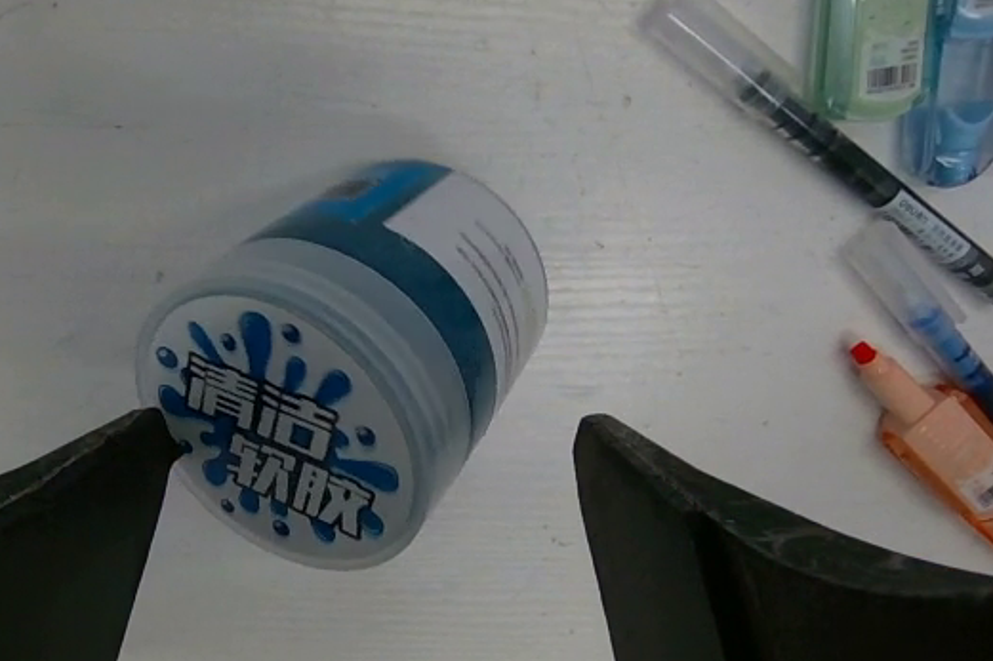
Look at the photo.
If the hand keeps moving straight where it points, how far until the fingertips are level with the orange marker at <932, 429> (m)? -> 0.04 metres more.
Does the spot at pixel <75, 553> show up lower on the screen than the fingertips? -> Yes.
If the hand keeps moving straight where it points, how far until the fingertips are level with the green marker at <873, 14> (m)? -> 0.10 metres more.
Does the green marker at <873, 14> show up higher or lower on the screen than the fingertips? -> In the camera image, the green marker at <873, 14> appears higher than the fingertips.
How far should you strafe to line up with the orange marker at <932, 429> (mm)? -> From here, 167 millimetres right.
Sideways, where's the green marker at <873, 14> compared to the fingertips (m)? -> I'd say 0.12 metres right.
